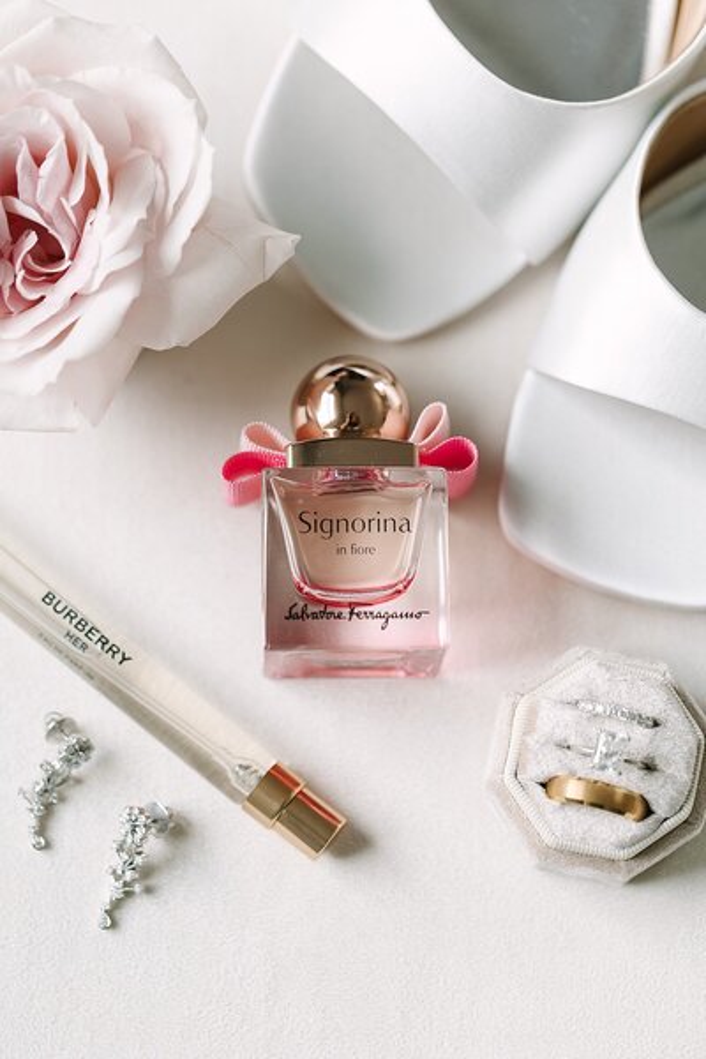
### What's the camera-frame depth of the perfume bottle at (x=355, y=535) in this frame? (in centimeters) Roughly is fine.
Looks like 37 cm.

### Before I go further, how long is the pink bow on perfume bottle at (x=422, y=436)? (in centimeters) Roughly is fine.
Roughly 5 cm at its longest.

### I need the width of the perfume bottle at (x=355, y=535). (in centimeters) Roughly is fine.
My estimate is 4 cm.

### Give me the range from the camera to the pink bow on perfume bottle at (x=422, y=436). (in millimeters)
I'd estimate 381 mm.

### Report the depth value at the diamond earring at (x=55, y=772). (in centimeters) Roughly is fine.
About 38 cm.

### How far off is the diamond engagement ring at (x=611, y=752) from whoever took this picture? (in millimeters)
Looks like 365 mm.

